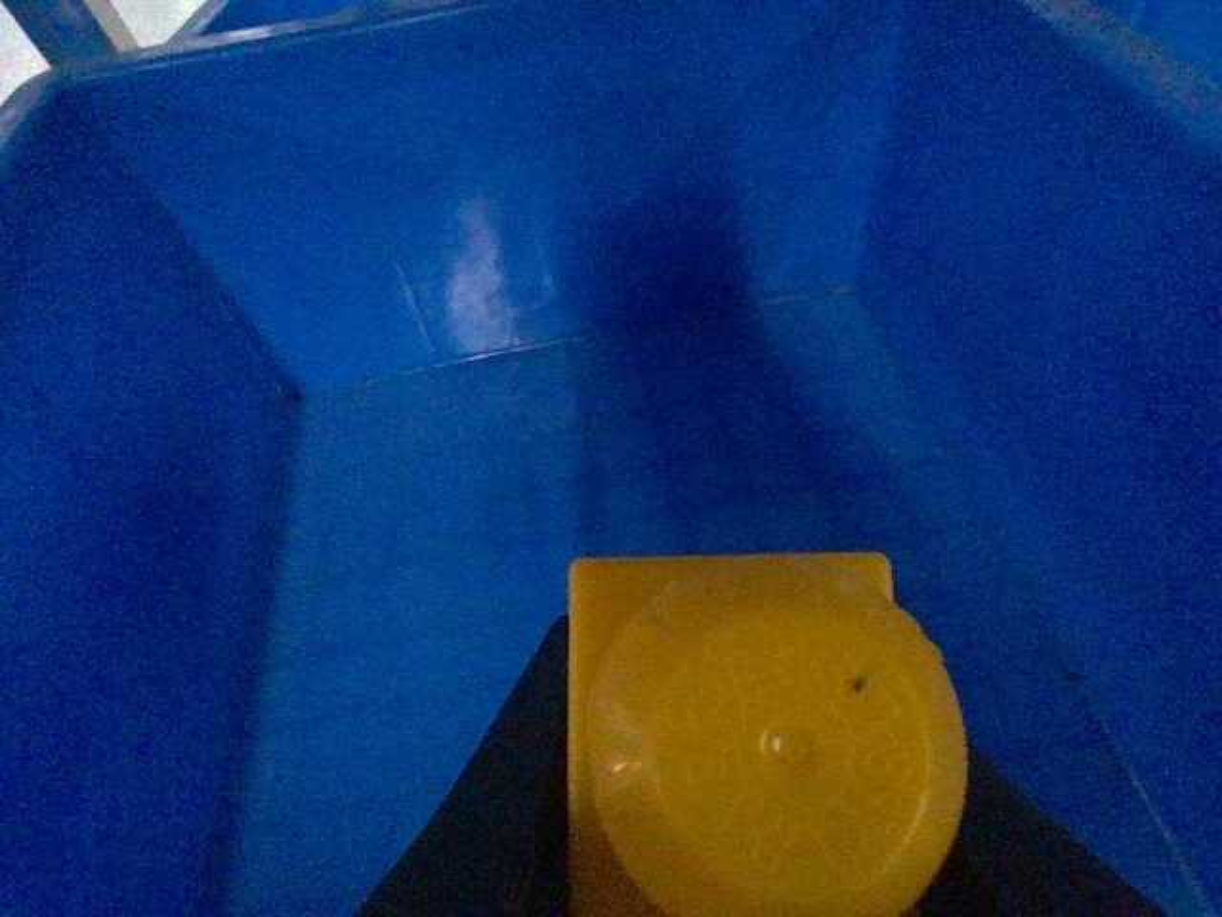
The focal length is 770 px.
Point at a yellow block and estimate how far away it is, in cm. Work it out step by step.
Location: (770, 746)
Opposite edges: (569, 735), (963, 735)
Apparent size = 963 - 569 = 394 px
Physical size ≈ 3.4 cm
Depth = focal length · physical size / apparent size = 770 · 3.4 / 394 = 6.6 cm
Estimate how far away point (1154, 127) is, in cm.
19.5
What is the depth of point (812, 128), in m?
0.33
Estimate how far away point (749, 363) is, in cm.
37.6
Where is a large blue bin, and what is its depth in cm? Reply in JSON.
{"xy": [401, 314], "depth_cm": 37.4}
